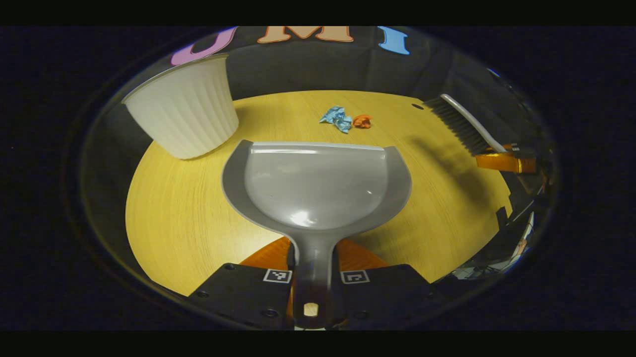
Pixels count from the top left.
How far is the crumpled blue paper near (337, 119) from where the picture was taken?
Looks like 0.238 metres.
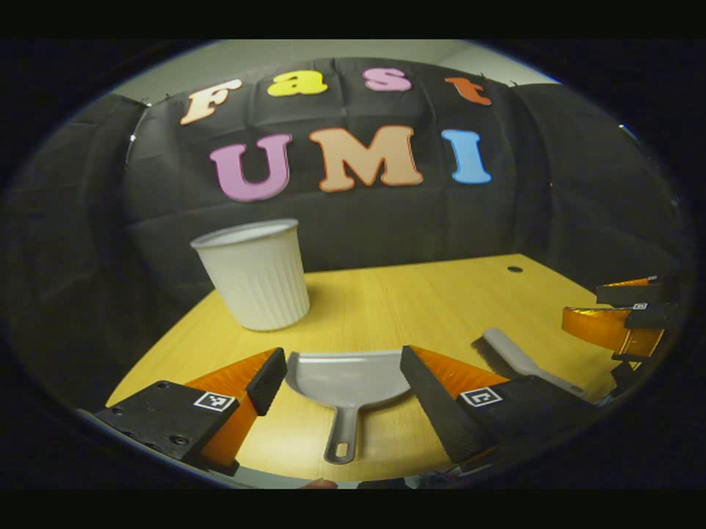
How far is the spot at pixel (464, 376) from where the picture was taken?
Looks like 0.097 metres.
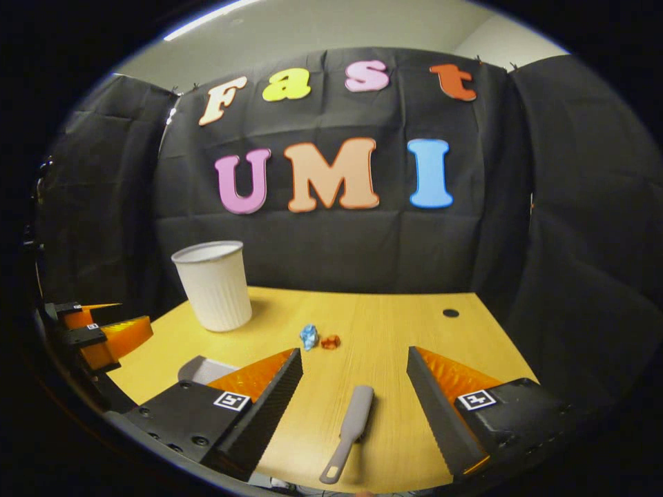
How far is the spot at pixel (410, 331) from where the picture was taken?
Looks like 0.563 metres.
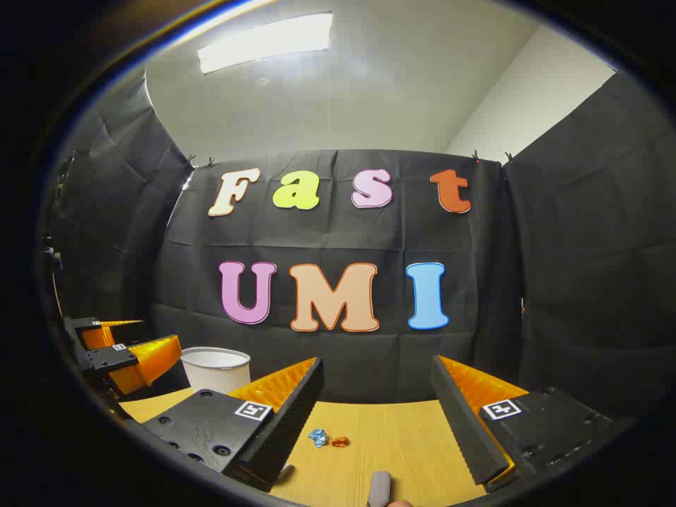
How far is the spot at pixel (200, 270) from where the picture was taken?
Looks like 1.190 metres.
